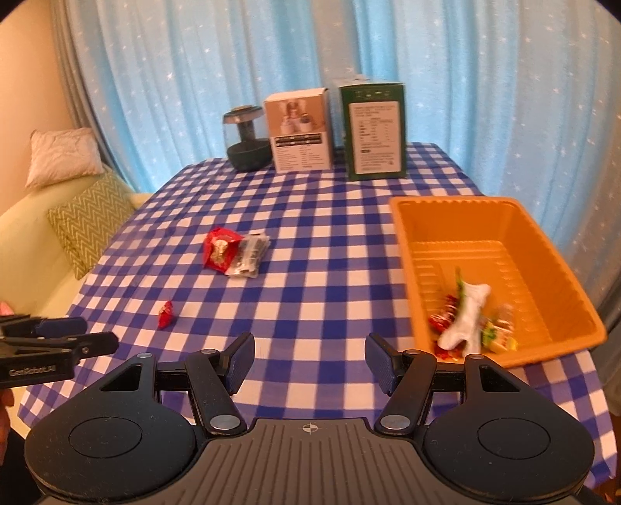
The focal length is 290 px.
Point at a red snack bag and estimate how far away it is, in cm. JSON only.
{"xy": [221, 244], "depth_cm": 41.6}
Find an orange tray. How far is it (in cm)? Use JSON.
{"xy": [488, 237], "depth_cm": 39.0}
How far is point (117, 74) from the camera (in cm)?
89.6
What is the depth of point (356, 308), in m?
0.34
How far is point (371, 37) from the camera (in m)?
0.65
